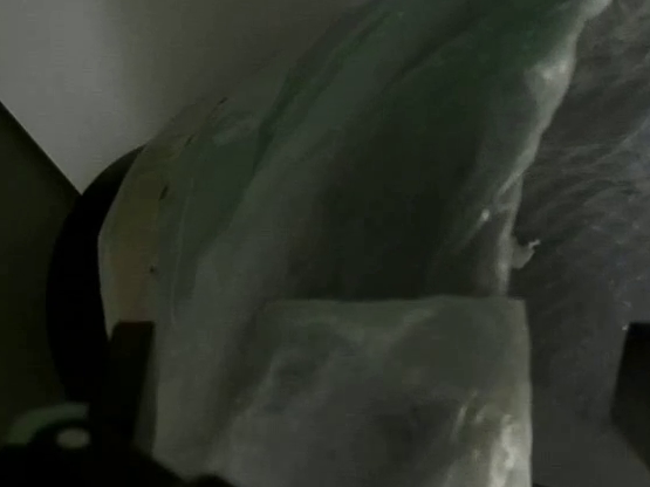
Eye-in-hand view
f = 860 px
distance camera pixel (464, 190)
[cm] It's 17.7 cm away.
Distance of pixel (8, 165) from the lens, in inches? Its depth is about 22.7 in.
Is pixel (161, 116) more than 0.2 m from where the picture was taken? yes
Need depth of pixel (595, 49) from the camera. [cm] Depth: 34.9 cm.
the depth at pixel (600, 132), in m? It's about 0.378 m away.
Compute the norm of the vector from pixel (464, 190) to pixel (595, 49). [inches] They're about 7.8 in apart.
